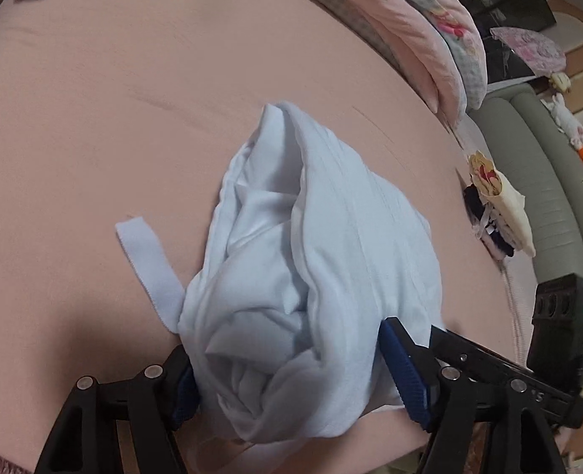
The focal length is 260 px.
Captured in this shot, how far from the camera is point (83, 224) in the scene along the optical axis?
8.4 cm

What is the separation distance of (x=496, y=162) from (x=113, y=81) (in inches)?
56.10

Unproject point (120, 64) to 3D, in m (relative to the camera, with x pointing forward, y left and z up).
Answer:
(0.115, 0.114, 0.115)

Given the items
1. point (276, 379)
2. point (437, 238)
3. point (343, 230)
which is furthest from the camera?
point (437, 238)

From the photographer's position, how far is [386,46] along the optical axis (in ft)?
1.79

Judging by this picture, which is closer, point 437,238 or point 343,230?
point 343,230

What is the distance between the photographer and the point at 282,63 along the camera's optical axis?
0.733ft

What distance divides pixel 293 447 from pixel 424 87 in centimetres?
83.1

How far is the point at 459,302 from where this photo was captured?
0.28 meters

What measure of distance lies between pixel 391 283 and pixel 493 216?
1.612 ft

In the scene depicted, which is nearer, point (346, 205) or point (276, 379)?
point (276, 379)

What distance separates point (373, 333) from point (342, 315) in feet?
0.08

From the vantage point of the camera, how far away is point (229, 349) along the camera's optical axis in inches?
3.20

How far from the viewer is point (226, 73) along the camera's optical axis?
0.556ft

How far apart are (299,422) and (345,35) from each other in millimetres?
639

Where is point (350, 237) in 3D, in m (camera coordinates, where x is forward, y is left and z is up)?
(0.102, -0.023, 0.000)

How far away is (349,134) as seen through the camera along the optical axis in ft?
0.79

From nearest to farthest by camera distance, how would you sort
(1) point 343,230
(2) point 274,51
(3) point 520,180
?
(1) point 343,230 < (2) point 274,51 < (3) point 520,180

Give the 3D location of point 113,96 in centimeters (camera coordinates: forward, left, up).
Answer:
(10.8, 10.3, 8.2)

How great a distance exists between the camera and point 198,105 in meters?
0.14

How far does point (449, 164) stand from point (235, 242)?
56.5cm

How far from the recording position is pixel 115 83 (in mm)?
110

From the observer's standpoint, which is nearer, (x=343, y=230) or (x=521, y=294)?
(x=343, y=230)
